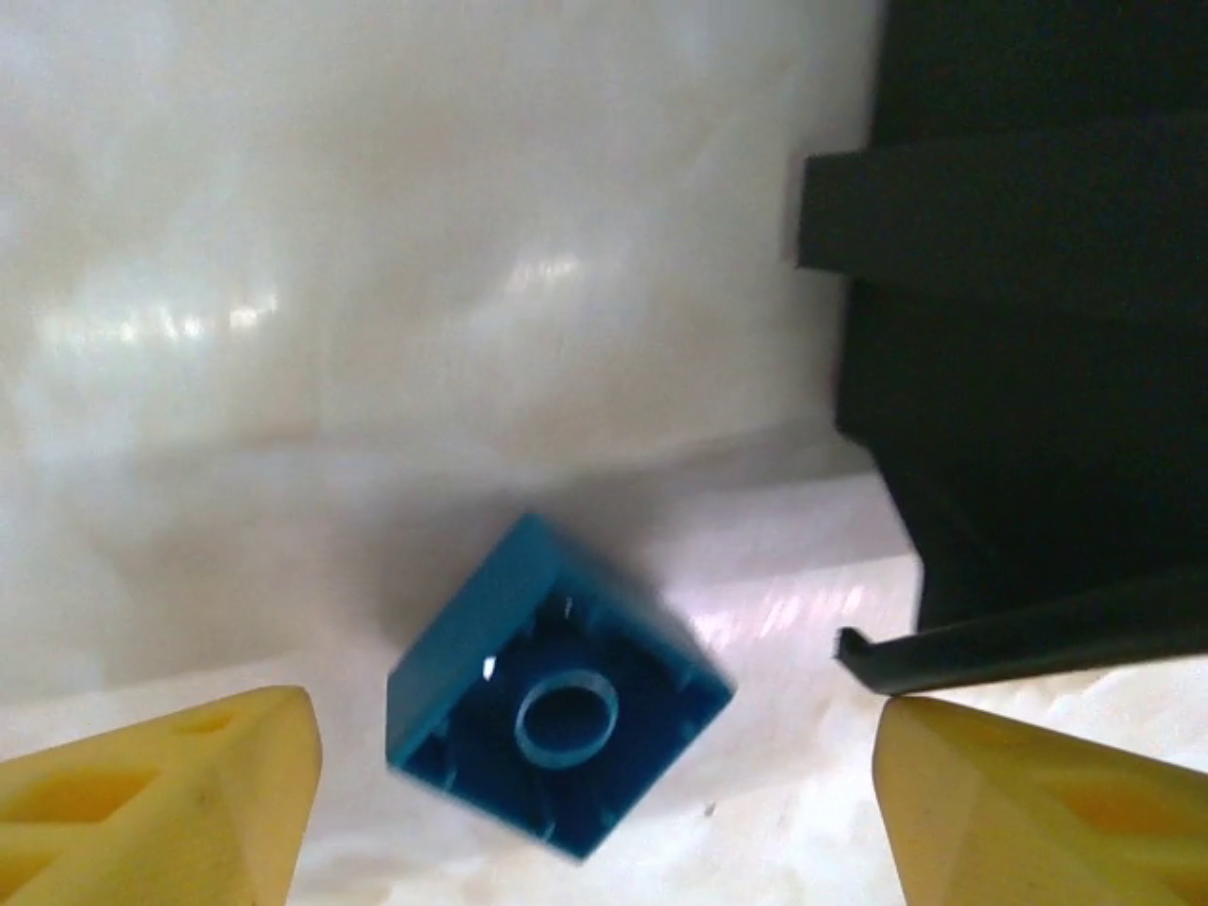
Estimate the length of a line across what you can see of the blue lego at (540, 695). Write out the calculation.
Physical span ≈ 3.6 cm
Edge pixels: (442, 613), (650, 786)
Span in pixels = sqrt((650 - 442)^2 + (786 - 613)^2) = 271 px
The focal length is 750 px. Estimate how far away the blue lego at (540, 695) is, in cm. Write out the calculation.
Depth = focal length * physical span / span in pixels = 750 * 3.6 / 271 = 10.0 cm
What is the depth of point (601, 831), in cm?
9.7
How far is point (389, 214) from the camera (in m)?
0.089
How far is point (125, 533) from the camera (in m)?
0.093
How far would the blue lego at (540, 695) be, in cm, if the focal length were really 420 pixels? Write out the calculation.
Depth = focal length * physical span / span in pixels = 420 * 3.6 / 271 = 5.6 cm
